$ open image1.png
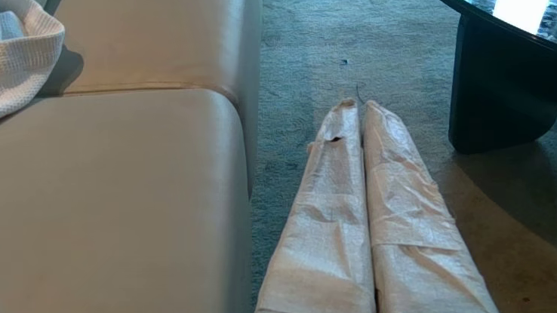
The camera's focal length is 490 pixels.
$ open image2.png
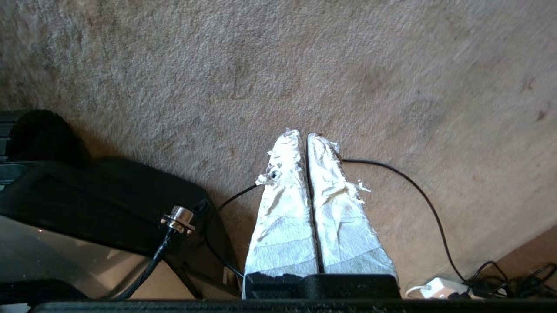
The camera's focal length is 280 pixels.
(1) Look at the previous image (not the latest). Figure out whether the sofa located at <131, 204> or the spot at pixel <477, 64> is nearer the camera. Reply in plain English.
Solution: The sofa located at <131, 204> is nearer.
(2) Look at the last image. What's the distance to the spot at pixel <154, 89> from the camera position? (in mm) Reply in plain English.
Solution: About 425 millimetres.
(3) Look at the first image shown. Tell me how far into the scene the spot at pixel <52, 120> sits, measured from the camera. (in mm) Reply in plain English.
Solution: That's 494 millimetres.
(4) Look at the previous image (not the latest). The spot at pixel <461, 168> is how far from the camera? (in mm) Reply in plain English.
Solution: The spot at pixel <461, 168> sits about 1002 millimetres away.
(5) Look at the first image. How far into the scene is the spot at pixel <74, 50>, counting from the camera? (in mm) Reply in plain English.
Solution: 586 millimetres or so.
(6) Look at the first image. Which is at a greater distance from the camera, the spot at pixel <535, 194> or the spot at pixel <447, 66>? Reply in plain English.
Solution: It's the spot at pixel <447, 66>.
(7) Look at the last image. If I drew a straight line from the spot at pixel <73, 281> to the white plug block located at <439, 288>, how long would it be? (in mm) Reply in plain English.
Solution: ~849 millimetres
